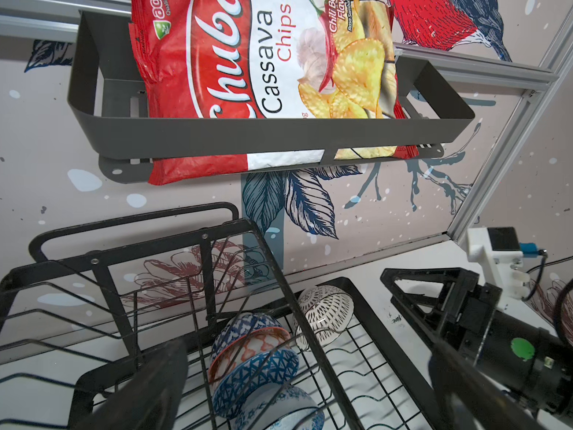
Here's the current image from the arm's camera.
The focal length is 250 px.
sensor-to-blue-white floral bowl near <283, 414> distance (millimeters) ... 258
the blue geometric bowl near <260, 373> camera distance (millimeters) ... 298
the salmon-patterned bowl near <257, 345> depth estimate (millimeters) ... 313
